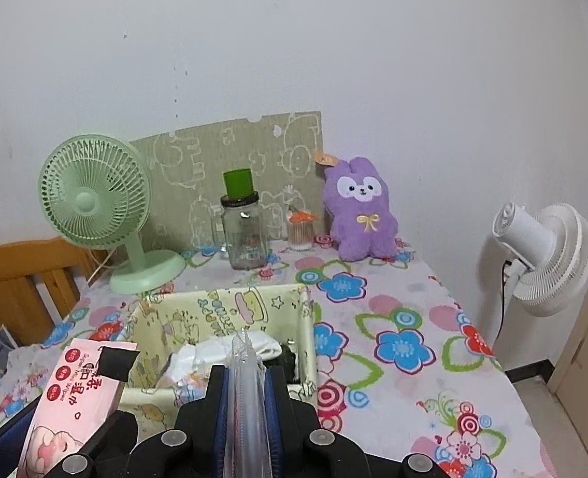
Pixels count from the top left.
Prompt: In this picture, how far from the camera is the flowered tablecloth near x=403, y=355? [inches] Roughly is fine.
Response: 14 in.

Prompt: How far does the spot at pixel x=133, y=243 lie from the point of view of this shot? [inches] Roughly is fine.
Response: 23 in.

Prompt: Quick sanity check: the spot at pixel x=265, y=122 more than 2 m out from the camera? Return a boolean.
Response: False

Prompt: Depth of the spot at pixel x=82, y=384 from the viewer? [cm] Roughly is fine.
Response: 10 cm.

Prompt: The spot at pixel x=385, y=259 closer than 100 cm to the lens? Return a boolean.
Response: True

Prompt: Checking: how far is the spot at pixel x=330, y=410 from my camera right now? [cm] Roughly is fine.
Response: 30 cm.

